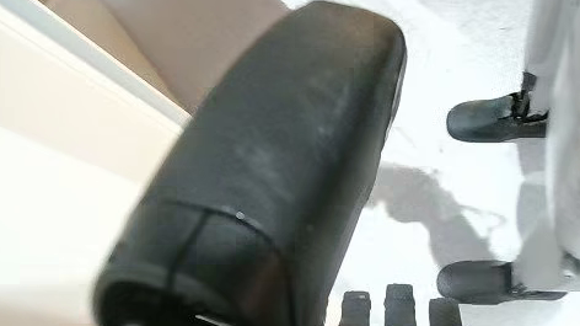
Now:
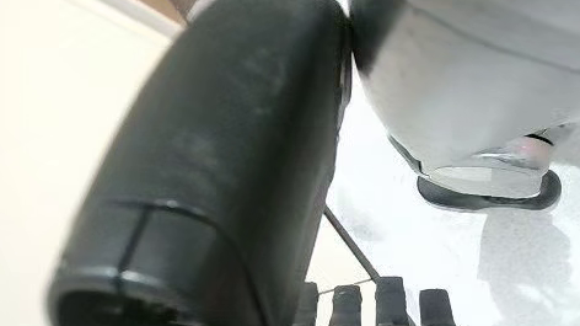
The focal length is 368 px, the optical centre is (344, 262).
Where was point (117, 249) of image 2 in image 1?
moved
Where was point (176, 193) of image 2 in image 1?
moved
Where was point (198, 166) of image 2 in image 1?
moved
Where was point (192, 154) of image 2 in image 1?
moved
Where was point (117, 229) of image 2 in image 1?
moved
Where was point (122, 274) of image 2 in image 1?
moved
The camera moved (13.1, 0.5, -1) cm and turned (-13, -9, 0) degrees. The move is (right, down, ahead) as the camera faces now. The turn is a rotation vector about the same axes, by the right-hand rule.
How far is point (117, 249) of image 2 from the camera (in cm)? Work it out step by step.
Same point in image 1: it moved, so can't triangulate
Estimated depth ≈ 4.7 cm
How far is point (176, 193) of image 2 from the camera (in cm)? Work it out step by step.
Same point in image 1: it moved, so can't triangulate
Estimated depth ≈ 5.0 cm
